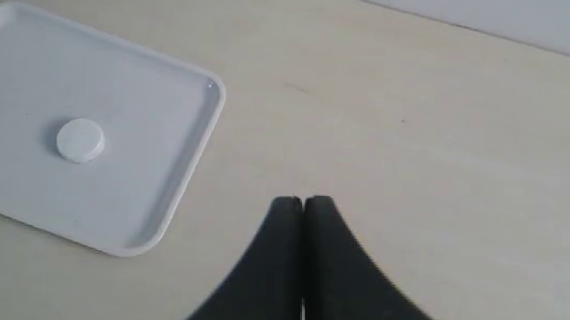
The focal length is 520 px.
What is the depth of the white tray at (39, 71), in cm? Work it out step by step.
True size ≈ 20.3 cm
Edge pixels: (36, 226), (105, 34)
Size in pixels = √((105 − 36)² + (226 − 34)²) = 204 px
Distance = focal length × true size ÷ size in pixels = 520 × 20.3 ÷ 204 = 51.7 cm
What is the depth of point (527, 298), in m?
0.48
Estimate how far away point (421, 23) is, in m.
0.62
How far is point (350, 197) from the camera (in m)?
0.51
